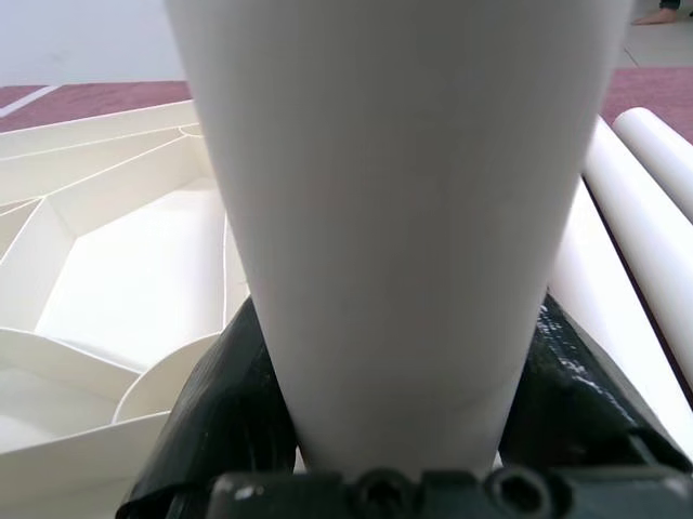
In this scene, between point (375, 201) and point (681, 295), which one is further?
point (681, 295)

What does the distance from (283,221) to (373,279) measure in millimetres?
14

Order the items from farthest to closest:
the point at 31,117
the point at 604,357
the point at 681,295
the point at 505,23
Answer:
1. the point at 31,117
2. the point at 681,295
3. the point at 604,357
4. the point at 505,23

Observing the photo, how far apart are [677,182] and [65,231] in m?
0.336

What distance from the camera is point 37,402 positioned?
15.6 cm

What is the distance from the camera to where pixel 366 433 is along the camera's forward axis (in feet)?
0.196

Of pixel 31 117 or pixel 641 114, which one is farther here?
pixel 31 117

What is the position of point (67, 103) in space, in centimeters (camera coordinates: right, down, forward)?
(-34.5, -18.7, 53.6)

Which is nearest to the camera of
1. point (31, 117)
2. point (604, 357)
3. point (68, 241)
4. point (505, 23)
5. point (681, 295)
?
point (505, 23)

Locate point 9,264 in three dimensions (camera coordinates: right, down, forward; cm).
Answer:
(-15.6, 0.5, 20.1)

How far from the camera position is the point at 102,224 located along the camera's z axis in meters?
0.257

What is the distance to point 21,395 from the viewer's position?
0.158 m

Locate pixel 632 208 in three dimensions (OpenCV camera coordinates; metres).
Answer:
(0.141, -0.023, 0.213)

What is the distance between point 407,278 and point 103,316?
18.9 centimetres

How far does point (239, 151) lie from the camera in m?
0.052

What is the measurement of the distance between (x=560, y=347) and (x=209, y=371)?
2.02 inches

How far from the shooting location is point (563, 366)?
0.200 ft

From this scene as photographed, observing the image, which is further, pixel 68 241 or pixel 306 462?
pixel 68 241

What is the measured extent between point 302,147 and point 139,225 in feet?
0.766

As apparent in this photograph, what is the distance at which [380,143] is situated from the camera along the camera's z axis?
4.6 centimetres

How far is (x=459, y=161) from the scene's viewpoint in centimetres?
4.8

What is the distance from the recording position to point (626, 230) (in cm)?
20.7

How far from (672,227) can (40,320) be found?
0.948 feet
